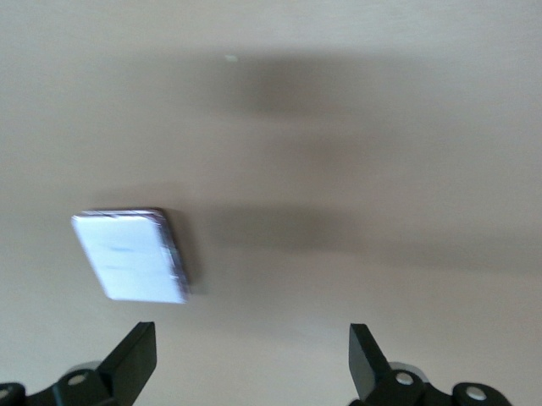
Operator: so is the pale lavender-white phone at x=131, y=256 left of the tool tip or what
True or false?
Robot: true
Operator: How much further along its pointing direction must the tool tip go to reach the level of the pale lavender-white phone at x=131, y=256 in m? Leave out the unit.
Robot: 0.099
